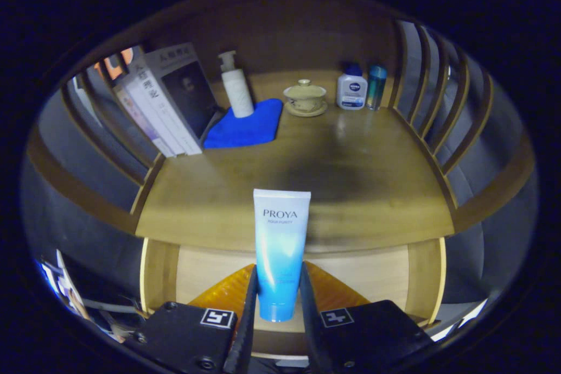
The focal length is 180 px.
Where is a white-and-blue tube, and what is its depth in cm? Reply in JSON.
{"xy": [280, 253], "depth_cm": 11.6}
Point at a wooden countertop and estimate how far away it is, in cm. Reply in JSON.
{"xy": [363, 177], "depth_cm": 22.6}
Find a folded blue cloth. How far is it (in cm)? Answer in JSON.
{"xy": [247, 128], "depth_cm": 29.6}
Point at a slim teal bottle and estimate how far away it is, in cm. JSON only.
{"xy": [376, 85], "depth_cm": 24.9}
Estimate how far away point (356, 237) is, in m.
0.185
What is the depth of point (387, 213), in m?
0.193
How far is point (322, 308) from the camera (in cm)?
7.0
